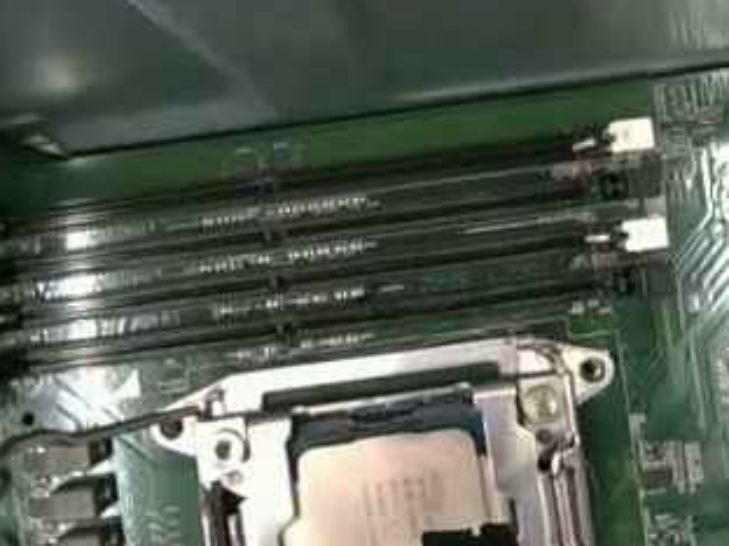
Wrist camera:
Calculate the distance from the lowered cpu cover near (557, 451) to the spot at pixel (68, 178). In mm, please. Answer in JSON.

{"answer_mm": 123}

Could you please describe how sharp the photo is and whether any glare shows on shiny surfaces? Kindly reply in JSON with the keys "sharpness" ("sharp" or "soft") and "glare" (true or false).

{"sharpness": "soft", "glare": true}

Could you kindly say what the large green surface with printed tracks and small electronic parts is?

A circuit board (motherboard)

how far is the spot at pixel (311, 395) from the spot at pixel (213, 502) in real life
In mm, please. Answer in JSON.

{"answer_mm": 31}

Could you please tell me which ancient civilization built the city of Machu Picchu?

Machu Picchu was built by the Inca civilization.

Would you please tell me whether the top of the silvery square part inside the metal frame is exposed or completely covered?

Exposed

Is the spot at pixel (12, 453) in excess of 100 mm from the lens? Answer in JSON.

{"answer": true}

